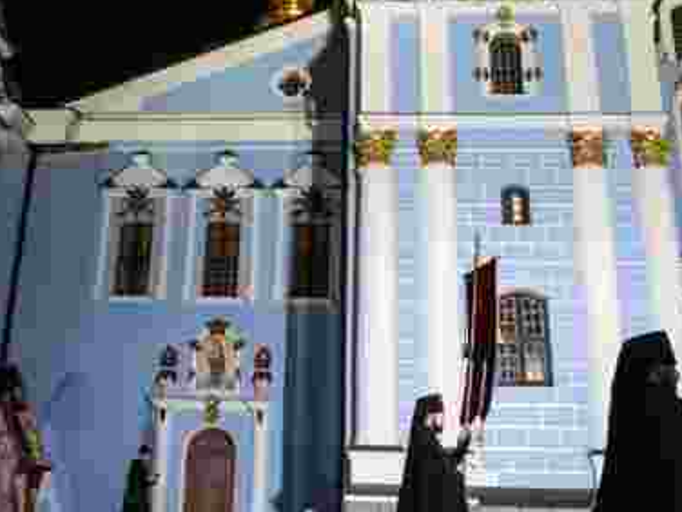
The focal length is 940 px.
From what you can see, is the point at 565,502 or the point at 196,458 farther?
the point at 196,458

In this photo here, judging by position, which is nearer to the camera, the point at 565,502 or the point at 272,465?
the point at 565,502

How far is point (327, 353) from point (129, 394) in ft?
13.1

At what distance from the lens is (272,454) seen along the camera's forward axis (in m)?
18.3

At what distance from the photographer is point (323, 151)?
20.4 m

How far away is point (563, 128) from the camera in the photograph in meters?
17.8

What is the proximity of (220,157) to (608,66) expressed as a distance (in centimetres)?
802

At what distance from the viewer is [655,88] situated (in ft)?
59.1

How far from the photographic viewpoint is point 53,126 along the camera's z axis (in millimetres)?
20310

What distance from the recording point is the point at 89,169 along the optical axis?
2017cm

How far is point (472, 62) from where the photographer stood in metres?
18.4

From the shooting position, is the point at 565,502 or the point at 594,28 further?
the point at 594,28

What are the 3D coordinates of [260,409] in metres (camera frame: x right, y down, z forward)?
(-1.60, 2.95, 18.37)

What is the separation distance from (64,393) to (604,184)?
11.0 m

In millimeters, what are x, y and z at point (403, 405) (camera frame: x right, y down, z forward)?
(974, 2428, 15832)

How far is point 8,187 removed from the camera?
19308 millimetres

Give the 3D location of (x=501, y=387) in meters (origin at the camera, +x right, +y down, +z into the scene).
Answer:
(2.61, 2.16, 16.28)

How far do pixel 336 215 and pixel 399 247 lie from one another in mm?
3226

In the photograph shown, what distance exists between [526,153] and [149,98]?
8.53 meters

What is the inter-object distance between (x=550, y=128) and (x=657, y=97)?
1995 mm

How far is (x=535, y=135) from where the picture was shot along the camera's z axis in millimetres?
17866
